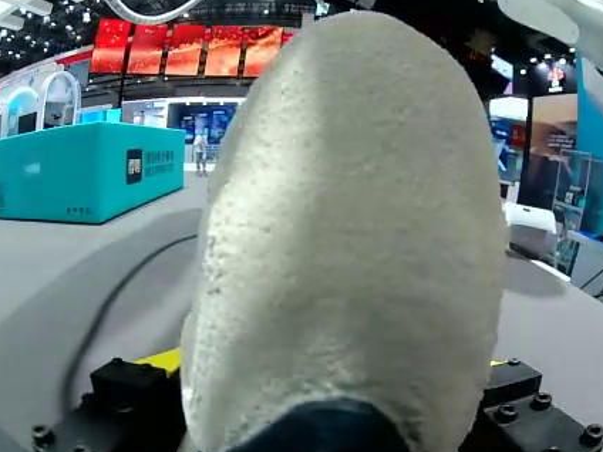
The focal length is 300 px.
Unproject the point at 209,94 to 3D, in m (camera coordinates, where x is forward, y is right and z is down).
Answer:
(4.505, -1.550, -2.176)

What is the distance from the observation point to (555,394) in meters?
0.101

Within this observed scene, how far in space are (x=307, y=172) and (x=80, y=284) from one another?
23.7cm

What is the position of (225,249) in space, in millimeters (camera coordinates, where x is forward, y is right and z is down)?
(51, -13, 4)

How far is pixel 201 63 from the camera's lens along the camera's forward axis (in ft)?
14.072

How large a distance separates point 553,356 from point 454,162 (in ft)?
0.624

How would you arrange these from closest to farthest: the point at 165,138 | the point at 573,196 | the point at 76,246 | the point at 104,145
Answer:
the point at 76,246 < the point at 104,145 < the point at 165,138 < the point at 573,196

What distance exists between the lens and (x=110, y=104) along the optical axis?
4.322 metres

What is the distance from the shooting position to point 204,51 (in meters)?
4.236

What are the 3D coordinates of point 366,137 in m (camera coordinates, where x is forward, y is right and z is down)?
(0.050, 0.011, -0.016)

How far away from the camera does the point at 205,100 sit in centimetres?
451.1

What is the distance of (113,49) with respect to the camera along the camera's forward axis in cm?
388.9

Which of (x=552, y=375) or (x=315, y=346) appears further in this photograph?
(x=552, y=375)

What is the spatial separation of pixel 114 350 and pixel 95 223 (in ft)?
0.960

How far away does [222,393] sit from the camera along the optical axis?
0.154ft

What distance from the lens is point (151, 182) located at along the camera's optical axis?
0.509m

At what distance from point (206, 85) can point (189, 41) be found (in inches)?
35.95

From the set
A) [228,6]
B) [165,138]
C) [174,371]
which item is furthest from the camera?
[228,6]

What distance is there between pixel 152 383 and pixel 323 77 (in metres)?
0.081

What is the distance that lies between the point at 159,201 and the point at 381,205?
1.844 feet

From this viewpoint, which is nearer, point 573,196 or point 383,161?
point 383,161

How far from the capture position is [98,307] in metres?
0.169

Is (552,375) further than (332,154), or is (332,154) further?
(552,375)
